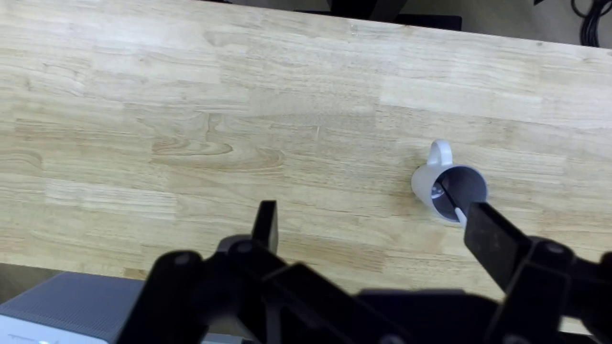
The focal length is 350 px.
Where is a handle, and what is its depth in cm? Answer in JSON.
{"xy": [441, 154], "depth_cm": 51.8}
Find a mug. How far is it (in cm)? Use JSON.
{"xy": [460, 178], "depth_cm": 57.2}
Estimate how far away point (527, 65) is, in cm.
60.6
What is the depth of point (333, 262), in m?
0.65
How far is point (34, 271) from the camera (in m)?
1.47
